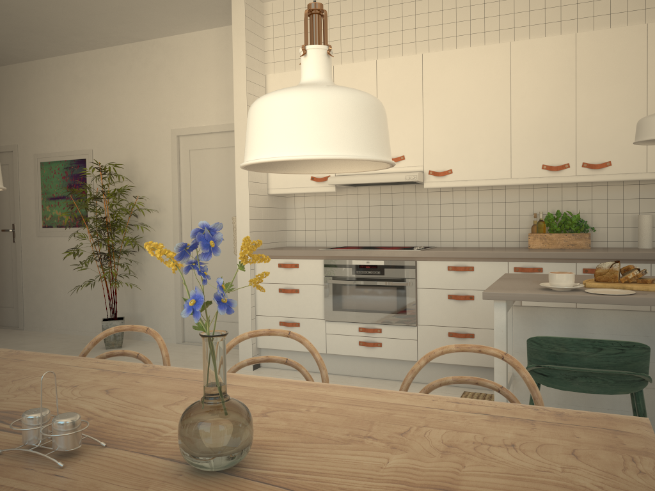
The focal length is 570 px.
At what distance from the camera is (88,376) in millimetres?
1444

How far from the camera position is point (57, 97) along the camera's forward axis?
591cm

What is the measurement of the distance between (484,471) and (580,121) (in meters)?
3.31

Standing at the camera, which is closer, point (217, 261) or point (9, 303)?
point (217, 261)

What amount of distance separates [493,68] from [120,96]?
11.8 ft

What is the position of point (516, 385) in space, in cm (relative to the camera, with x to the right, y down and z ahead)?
(83, 64, 250)

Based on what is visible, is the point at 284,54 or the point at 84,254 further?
the point at 84,254

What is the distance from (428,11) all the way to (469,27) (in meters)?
0.32

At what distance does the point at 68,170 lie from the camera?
5.87 meters

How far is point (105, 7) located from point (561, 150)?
367 cm

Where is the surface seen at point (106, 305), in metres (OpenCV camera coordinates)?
(-2.24, 0.65, 5.75)

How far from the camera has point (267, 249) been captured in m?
4.39

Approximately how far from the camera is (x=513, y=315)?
8.19 ft

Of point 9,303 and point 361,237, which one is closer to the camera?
point 361,237

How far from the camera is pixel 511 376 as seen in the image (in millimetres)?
2446

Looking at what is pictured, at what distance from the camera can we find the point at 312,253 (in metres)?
4.16

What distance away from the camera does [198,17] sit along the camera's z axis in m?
4.84

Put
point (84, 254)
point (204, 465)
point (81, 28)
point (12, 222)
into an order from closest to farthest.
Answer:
point (204, 465), point (81, 28), point (84, 254), point (12, 222)

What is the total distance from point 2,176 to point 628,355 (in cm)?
653

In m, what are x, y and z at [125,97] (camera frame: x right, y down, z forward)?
(-1.97, -1.41, 5.54)

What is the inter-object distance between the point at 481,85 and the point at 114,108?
11.9 ft

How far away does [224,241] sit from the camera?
5.20m

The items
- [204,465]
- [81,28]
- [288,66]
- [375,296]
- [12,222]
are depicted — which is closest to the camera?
[204,465]
